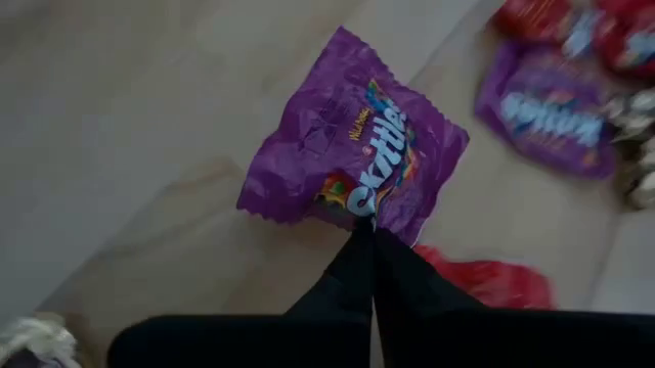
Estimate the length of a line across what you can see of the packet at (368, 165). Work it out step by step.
Physical span ≈ 5.9 cm
Edge pixels: (283, 113), (434, 206)
Span in pixels = √((434 − 283)² + (206 − 113)²) = 177 px
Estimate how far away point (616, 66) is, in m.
0.21
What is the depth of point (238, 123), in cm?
14.1
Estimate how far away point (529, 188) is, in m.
0.17
